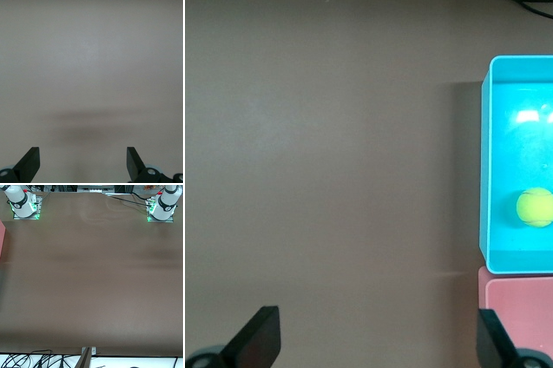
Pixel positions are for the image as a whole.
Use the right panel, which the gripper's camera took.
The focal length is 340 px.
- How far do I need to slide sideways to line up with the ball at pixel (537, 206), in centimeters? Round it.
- The arm's lateral step to align the jaws with the ball at pixel (537, 206) is 23 cm to the right.
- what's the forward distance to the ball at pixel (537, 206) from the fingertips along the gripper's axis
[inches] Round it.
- Along the gripper's pointing direction, the ball at pixel (537, 206) lies ahead of the fingertips by 15 in.
